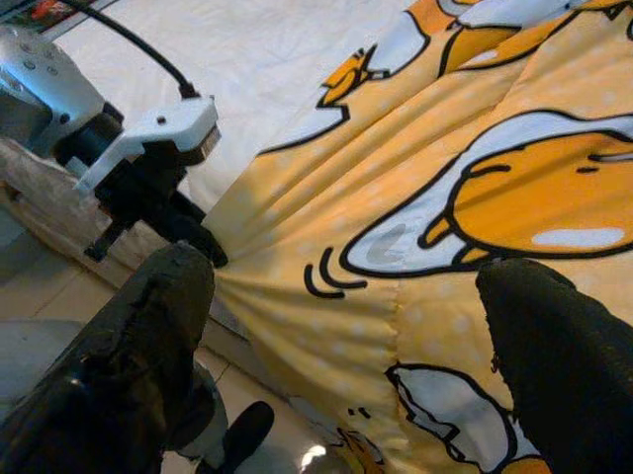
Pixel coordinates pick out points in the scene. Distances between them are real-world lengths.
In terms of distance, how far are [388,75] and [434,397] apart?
0.790 ft

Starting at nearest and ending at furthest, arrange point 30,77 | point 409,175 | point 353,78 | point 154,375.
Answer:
point 154,375
point 30,77
point 409,175
point 353,78

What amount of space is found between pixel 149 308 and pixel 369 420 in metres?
0.262

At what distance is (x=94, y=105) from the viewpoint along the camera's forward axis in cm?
25.0

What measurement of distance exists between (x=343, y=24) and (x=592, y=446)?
1.740ft

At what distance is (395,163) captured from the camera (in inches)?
11.50

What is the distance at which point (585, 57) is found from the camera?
26.9 centimetres

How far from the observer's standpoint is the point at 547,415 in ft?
0.246

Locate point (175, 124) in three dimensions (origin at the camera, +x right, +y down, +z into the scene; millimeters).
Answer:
(-76, -59, 219)

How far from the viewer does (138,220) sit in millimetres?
263

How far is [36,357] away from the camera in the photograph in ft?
1.004

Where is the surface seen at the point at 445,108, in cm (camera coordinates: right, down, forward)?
(9.6, -9.2, 29.5)

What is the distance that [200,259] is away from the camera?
0.314 feet

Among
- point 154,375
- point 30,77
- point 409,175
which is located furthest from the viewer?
point 409,175

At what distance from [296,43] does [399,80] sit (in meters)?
0.237

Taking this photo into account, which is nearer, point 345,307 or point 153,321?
point 153,321

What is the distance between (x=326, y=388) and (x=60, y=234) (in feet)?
2.786

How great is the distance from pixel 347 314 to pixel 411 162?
0.385ft

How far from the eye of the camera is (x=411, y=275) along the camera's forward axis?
24.4 cm

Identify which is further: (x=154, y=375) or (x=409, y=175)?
(x=409, y=175)

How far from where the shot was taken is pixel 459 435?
0.246m

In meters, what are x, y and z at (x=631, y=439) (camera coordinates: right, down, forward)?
(0.044, 0.029, 0.056)
